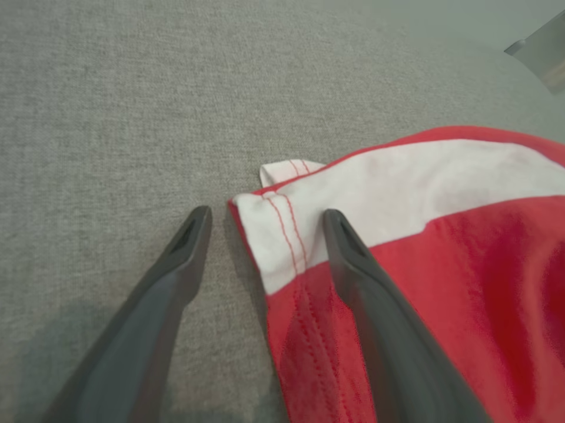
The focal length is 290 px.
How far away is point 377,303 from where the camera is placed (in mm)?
71

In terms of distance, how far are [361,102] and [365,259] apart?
0.397 feet

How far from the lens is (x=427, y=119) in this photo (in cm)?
19.8

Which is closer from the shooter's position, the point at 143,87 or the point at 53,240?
the point at 53,240

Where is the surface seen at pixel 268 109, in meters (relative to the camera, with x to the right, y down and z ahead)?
(-0.007, -0.049, 0.136)

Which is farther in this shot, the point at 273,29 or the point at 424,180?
the point at 273,29

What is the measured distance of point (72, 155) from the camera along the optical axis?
0.089 metres

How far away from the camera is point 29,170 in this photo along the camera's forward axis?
8.2 centimetres

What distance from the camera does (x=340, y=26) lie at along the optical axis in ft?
0.667

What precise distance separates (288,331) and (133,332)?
2.11 inches

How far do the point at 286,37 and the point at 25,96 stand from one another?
0.136 m

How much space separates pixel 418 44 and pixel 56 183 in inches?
11.36

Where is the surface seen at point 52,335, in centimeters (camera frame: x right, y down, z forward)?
(-6.3, 3.4, 7.2)

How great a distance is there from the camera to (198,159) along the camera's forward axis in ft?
0.360

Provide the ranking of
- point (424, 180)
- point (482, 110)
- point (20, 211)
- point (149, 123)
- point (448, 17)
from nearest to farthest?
point (20, 211) → point (149, 123) → point (424, 180) → point (482, 110) → point (448, 17)

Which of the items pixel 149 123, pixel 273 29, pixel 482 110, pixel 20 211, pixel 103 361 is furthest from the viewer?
pixel 482 110

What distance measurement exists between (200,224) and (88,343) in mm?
46

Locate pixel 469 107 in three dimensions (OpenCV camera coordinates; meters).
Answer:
(0.149, -0.083, 0.235)

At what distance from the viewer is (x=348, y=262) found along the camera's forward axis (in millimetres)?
81

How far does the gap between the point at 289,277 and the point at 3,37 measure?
0.455ft

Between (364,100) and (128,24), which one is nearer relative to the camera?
(128,24)

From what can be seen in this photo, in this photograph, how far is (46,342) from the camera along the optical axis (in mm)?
71

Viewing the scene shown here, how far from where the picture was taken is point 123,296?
83mm
